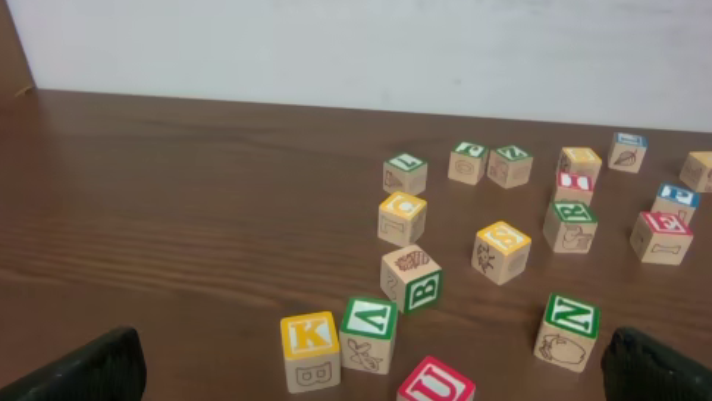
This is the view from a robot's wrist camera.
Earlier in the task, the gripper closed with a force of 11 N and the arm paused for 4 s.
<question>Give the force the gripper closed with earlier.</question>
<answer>11 N</answer>
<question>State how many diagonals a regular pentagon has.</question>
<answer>A regular pentagon has five diagonals.</answer>
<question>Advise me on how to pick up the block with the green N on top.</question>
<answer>Grip it gently but firmly on two opposite side faces and lift it straight up.</answer>
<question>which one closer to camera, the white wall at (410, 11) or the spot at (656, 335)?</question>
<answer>the spot at (656, 335)</answer>
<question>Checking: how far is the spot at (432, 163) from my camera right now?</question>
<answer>0.499 metres</answer>
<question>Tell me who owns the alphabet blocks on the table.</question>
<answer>I can't tell who owns the blocks from the photo.</answer>
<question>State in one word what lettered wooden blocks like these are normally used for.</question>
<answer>Playing</answer>
